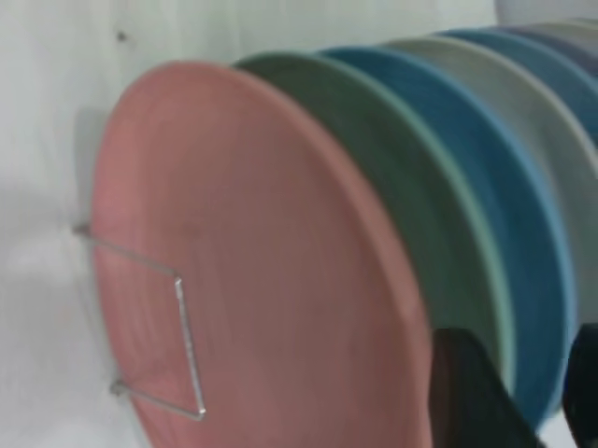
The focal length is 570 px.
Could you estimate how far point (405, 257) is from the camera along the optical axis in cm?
16.2

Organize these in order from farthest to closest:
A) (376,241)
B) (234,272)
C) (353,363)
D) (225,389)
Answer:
(225,389)
(234,272)
(353,363)
(376,241)

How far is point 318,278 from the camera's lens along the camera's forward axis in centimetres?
18.4

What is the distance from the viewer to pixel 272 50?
0.362 metres

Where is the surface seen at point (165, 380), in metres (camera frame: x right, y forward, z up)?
(-0.064, 0.284, -0.076)

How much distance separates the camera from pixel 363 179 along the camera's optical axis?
166 millimetres

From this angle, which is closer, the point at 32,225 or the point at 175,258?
the point at 175,258

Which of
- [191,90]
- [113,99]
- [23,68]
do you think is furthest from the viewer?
[113,99]

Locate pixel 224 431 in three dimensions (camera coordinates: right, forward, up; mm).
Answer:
(-31, 258, -92)

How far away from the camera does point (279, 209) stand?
0.626ft

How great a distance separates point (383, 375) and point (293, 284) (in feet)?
0.150

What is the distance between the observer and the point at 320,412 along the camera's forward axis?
0.202 metres

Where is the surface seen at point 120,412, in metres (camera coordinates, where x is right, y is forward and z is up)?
(-0.094, 0.311, -0.100)

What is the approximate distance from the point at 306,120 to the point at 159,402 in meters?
0.183

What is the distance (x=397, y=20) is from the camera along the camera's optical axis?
0.426 m

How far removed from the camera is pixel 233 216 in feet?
0.705

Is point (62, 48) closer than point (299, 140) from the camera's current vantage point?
No

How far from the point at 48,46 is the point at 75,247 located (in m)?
0.101

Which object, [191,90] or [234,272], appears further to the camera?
[234,272]

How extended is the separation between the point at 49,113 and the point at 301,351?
18.0cm

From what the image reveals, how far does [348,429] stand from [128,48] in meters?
0.229

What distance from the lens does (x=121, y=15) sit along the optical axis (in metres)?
0.305
